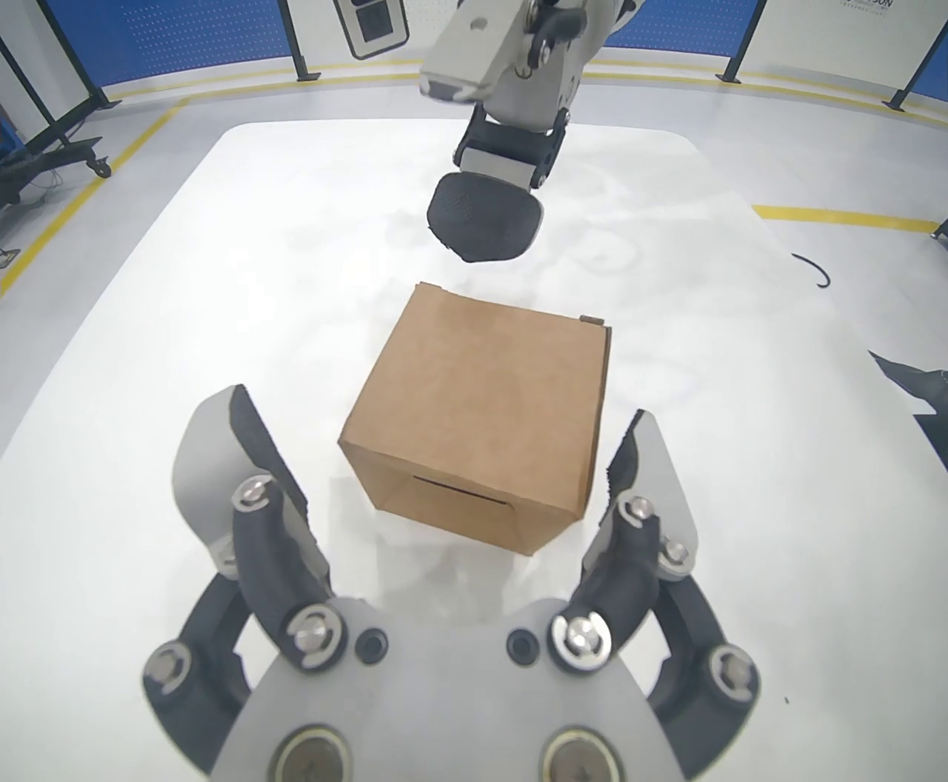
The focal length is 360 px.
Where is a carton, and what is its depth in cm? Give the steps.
Location: (481, 400)
Endpoints: (359, 394), (597, 445)
Span in the image = sqrt((597 - 359)^2 + (445 - 394)^2) = 243 px
Physical span: about 8.1 cm
Distance from the camera = focal length * physical span / span in the image = 360 * 8.1 / 243 = 12.0 cm
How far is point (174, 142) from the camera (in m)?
1.835
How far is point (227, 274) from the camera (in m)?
0.276
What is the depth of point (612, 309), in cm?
26.2
